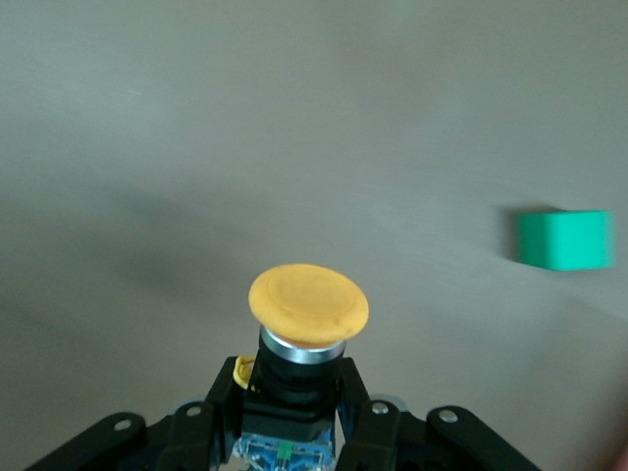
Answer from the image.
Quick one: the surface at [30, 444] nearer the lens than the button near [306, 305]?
no
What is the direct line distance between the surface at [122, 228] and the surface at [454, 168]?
31.7 centimeters
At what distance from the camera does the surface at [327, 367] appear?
12.3 centimeters
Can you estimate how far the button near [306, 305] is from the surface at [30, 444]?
40.8 centimeters
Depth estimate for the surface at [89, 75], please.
33.9 centimeters
